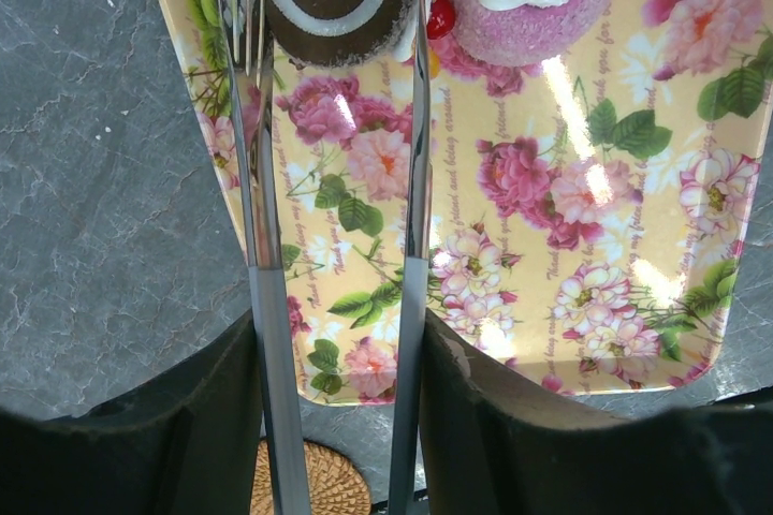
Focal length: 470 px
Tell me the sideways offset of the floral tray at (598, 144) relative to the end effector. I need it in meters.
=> right: 0.106 meters
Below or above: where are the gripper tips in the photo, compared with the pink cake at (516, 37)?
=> below
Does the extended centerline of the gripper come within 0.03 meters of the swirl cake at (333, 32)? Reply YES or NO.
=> NO
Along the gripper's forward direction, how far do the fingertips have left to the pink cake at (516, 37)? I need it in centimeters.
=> about 6.9 centimeters
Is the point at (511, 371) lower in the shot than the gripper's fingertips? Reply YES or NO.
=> YES
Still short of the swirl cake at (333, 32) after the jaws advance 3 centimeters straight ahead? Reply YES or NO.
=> YES
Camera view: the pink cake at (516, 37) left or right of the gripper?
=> right
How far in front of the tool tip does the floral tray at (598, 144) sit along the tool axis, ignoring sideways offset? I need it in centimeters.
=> about 7.5 centimeters
